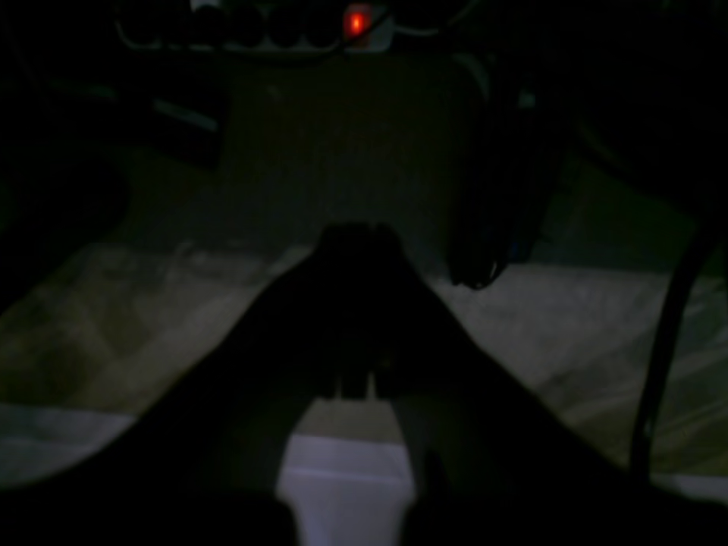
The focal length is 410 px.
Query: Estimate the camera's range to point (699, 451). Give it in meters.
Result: 0.902m.
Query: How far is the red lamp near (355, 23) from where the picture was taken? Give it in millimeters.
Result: 402mm.
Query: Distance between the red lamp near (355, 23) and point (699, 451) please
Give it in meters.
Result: 1.088m.
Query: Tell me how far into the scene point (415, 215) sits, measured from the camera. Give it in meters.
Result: 0.603m.
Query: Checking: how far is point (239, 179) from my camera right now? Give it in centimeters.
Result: 59.4cm.
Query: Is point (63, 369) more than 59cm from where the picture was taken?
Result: Yep.
